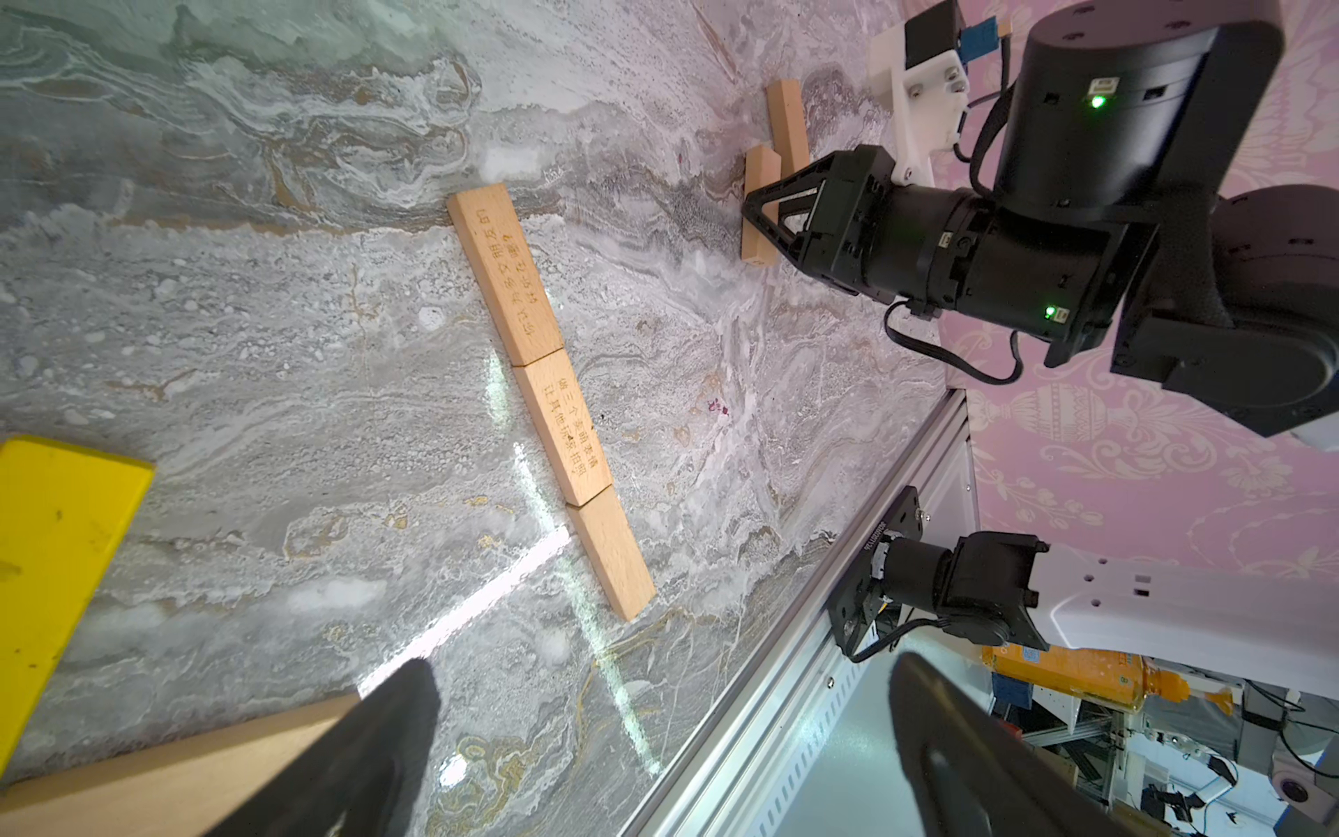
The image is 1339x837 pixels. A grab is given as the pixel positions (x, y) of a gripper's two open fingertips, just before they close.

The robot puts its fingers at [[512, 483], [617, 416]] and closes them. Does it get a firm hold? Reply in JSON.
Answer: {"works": true}

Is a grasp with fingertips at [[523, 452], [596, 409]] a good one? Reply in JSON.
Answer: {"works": true}

